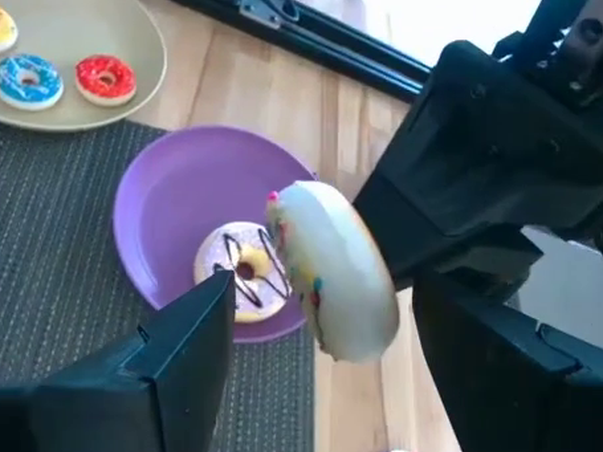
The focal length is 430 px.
In this image, how far are the gripper's fingertips from the white-sprinkled donut?
0.1 inches
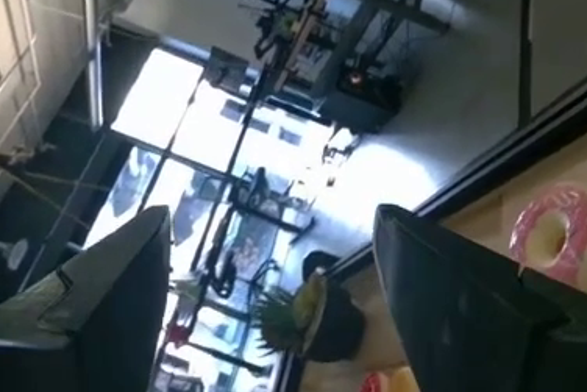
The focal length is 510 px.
In this image, how far are the gripper's fingertips from the pink donut at (564, 239)?
a) 11.3 inches b) 3.5 inches c) 6.3 inches
a)
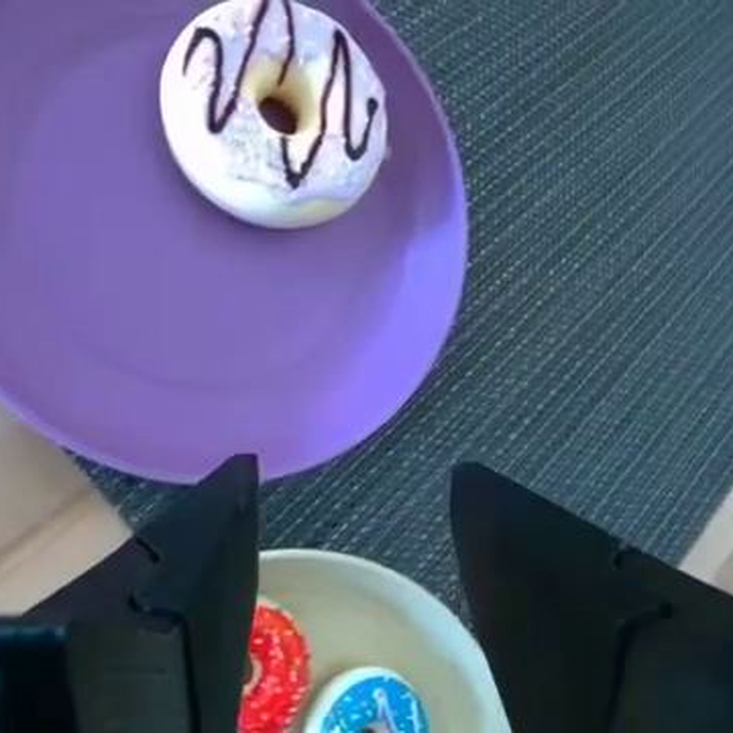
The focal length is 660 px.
In this image, how far are the gripper's fingertips from the white-iced donut at (269, 106)?
a) 6.7 inches b) 13.1 inches
a)
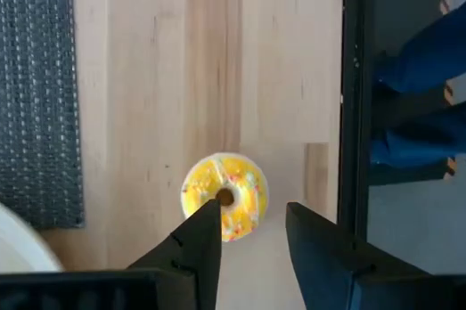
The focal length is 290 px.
In this image, how far are the gripper's fingertips from the black frame rail at (353, 134)?
a) 2.6 inches b) 1.6 inches c) 4.3 inches
c)
